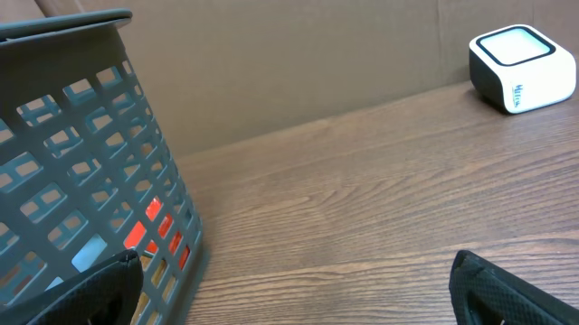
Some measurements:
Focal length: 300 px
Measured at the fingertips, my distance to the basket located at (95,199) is 17.7 centimetres.
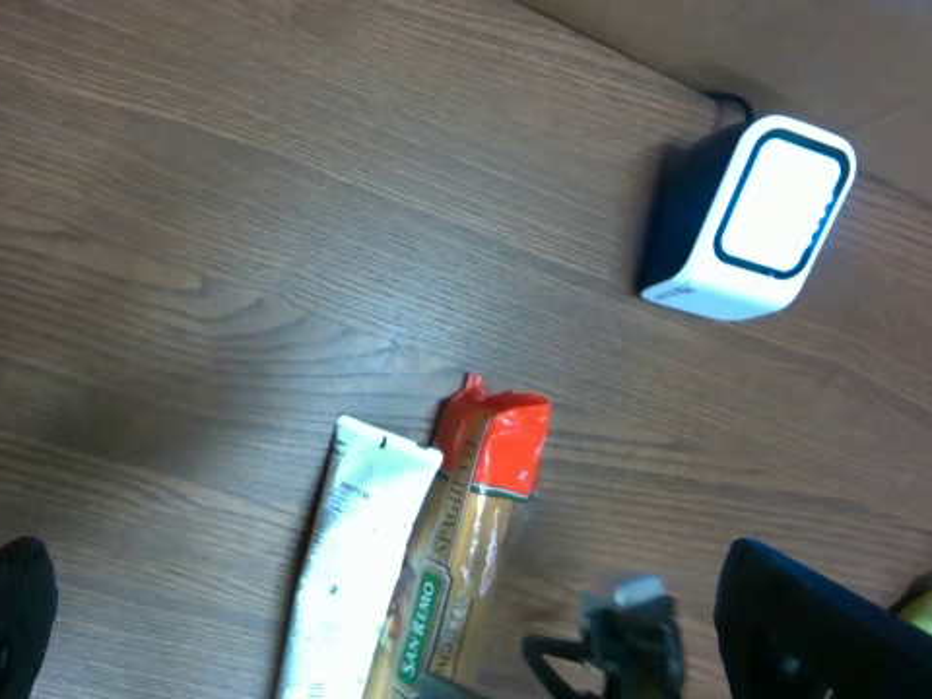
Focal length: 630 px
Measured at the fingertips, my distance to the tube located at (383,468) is 29.6 centimetres.
